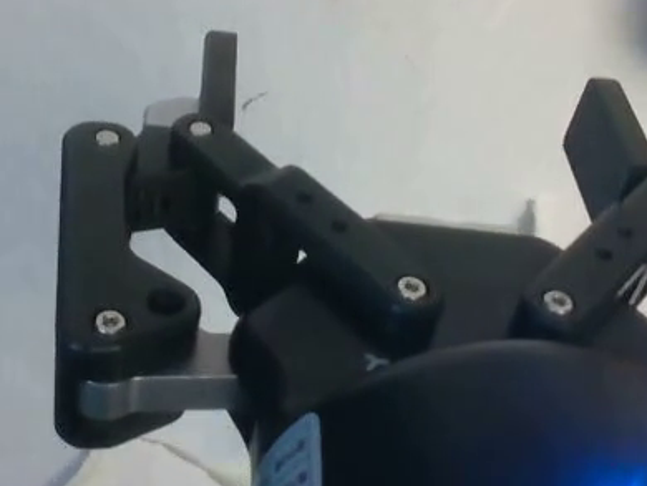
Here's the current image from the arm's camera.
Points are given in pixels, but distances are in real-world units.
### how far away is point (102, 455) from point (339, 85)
Just about 331 mm.

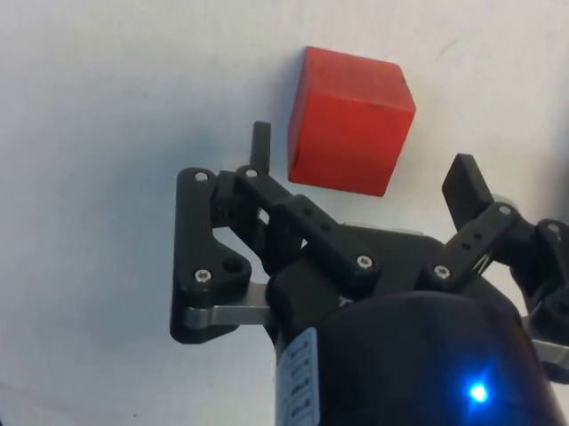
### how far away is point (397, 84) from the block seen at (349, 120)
Just about 34 mm.

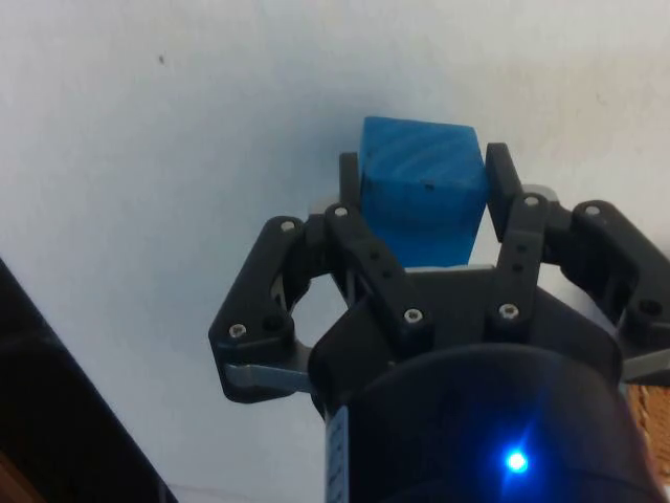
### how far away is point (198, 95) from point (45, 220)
Just about 144 mm.

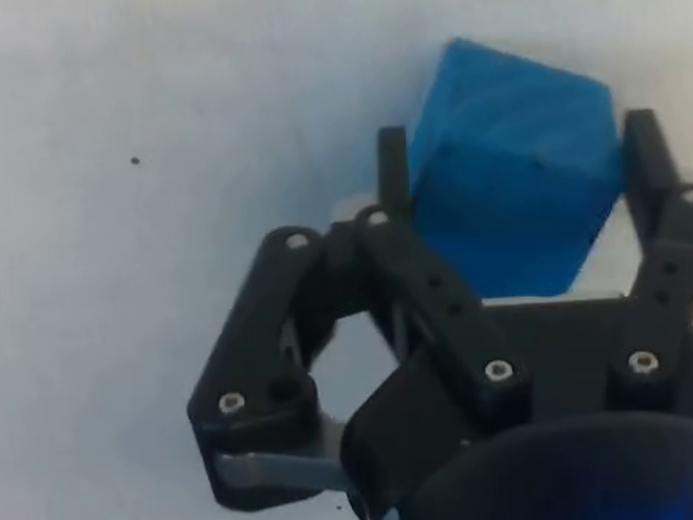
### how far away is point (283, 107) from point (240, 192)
Just about 36 mm.

